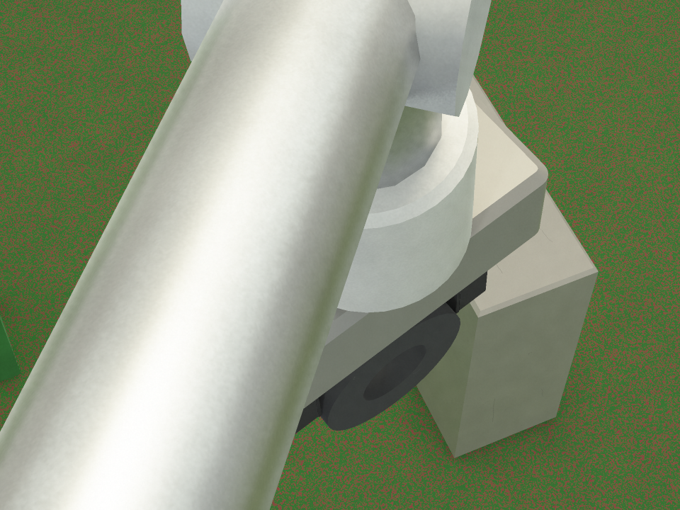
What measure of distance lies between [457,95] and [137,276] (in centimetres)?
11.4

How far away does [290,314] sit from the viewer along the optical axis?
9.51 inches

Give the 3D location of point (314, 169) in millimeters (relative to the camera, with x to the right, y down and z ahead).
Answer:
(-5, -16, 260)

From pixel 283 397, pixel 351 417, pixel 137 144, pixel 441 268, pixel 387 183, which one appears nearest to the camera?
pixel 283 397

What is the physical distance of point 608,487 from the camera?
1618mm

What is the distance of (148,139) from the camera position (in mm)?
1889

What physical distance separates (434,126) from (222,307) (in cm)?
16.3

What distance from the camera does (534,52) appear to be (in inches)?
77.79

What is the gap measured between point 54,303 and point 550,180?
65.8 centimetres

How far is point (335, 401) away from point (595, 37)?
1542 mm

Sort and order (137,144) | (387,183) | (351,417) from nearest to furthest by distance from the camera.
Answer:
(387,183) < (351,417) < (137,144)

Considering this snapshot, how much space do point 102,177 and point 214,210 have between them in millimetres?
1638

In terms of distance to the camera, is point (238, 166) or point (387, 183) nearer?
point (238, 166)

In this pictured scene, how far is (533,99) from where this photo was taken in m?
1.930

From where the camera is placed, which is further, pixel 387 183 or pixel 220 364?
pixel 387 183

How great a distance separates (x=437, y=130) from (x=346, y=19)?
0.339ft

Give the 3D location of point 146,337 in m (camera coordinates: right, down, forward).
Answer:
(-0.031, 0.013, 0.225)

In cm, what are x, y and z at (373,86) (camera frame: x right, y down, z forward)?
(0.7, -3.4, 28.5)

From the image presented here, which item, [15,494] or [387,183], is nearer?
[15,494]

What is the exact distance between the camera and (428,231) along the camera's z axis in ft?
1.317

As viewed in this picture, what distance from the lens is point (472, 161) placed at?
399 mm

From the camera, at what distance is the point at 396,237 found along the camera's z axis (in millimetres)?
396

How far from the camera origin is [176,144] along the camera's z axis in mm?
262
